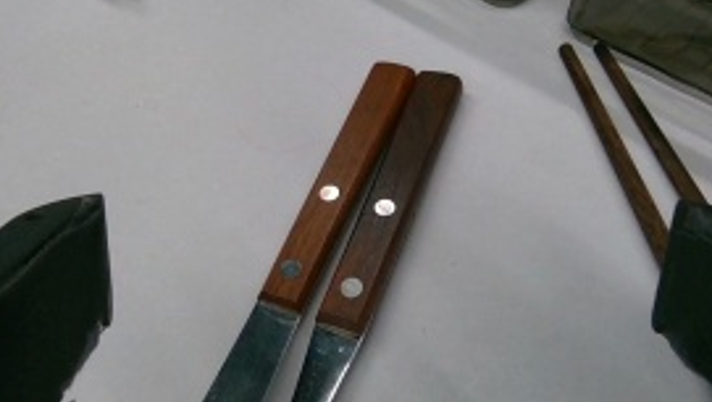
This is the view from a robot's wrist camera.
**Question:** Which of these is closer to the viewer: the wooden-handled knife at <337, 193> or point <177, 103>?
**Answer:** the wooden-handled knife at <337, 193>

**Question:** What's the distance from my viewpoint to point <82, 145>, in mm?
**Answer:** 202 mm

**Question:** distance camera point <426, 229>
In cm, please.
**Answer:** 17 cm

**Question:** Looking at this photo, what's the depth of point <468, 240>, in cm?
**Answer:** 17 cm

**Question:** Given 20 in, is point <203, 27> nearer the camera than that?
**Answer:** yes

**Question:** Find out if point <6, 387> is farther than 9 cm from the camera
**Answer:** no

